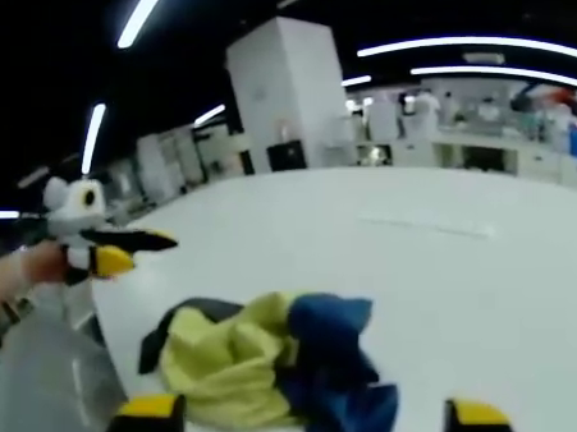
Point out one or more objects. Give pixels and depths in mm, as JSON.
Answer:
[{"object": "worktop", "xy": [502, 289], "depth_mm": 271}, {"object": "garment", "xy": [271, 372], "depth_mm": 210}]

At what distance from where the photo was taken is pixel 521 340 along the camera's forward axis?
0.186 metres

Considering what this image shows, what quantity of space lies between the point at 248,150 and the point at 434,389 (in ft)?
11.927

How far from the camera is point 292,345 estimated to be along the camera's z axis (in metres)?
0.217

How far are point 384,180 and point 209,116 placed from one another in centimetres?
577.6

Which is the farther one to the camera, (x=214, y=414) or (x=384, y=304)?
(x=384, y=304)

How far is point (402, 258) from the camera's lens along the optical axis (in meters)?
0.410

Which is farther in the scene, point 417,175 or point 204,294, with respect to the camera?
point 417,175

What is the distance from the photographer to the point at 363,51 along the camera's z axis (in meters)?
4.445

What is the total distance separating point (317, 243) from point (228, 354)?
0.331 m

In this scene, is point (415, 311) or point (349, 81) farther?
point (349, 81)

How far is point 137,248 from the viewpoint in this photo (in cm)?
32.2

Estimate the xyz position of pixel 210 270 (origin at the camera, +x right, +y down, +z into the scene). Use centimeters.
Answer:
(-16.5, 10.9, 54.1)

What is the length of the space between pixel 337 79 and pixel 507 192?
125.30 inches

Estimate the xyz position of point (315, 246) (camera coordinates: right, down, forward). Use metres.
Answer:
(0.053, 0.059, 0.528)

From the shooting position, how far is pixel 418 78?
567.1 centimetres

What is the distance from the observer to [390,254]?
43.0cm

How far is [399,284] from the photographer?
34.5 cm
